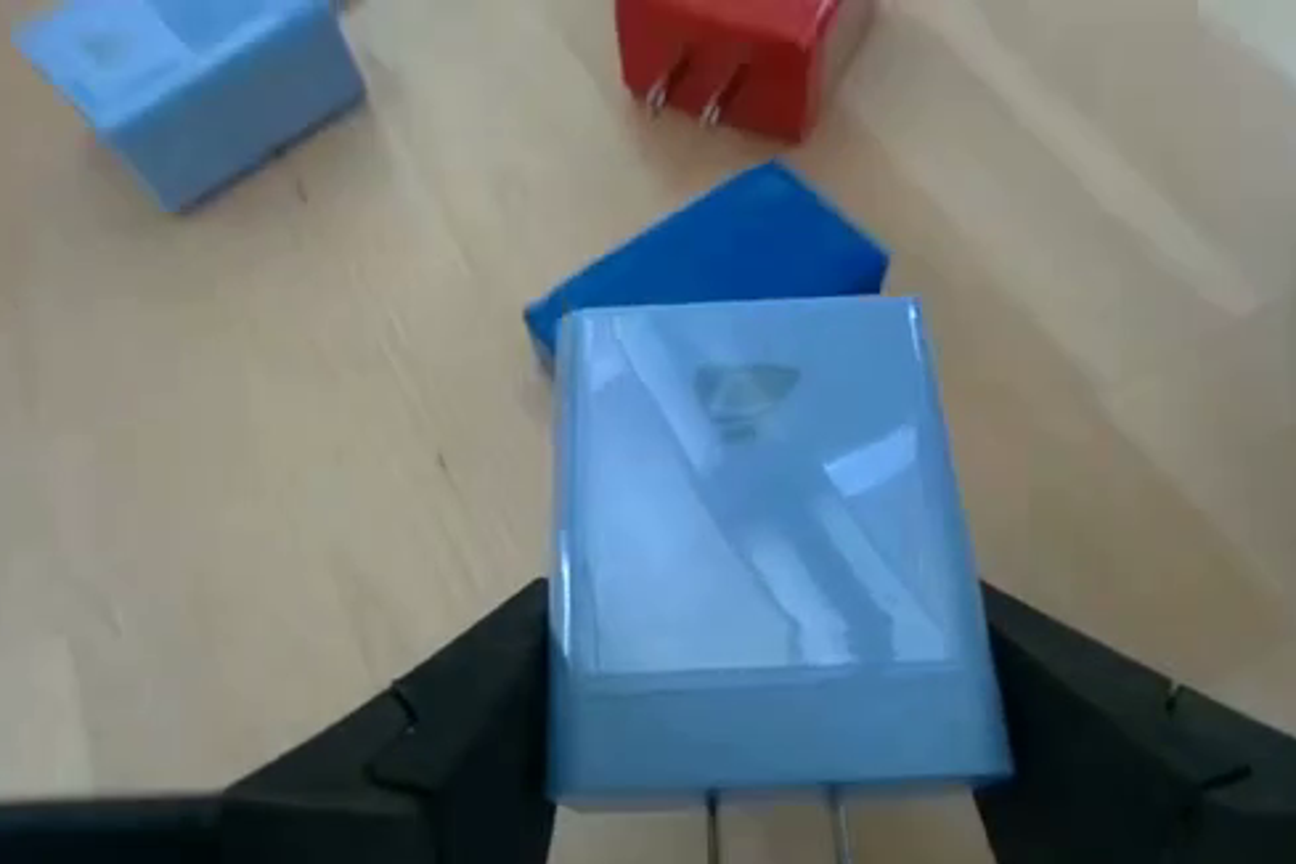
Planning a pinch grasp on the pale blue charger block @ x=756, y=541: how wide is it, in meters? From the image, the width of the pale blue charger block @ x=756, y=541 is estimated at 0.042 m.
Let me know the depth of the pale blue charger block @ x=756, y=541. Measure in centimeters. The camera is separated from the pale blue charger block @ x=756, y=541 by 8.7 cm.
